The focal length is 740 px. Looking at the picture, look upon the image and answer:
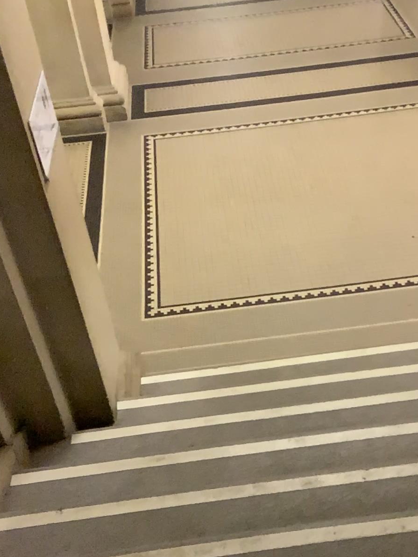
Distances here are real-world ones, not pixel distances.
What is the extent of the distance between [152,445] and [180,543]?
0.83 meters

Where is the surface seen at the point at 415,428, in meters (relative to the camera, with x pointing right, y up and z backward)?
(0.84, -0.61, -2.94)

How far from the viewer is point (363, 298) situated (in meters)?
4.53

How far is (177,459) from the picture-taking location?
293cm

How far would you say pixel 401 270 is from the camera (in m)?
4.66

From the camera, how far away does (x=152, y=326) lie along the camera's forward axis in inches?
179

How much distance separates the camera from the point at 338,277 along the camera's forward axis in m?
4.68

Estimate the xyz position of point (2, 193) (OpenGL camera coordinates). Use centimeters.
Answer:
(-73, 30, -269)

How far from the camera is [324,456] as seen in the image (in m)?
2.79

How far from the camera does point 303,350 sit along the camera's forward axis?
412 centimetres

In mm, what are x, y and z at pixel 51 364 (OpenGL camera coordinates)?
(-652, -359, -3099)

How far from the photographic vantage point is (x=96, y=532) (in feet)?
7.92

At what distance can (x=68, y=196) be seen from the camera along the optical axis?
3.07 metres

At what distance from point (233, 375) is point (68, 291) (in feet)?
3.69
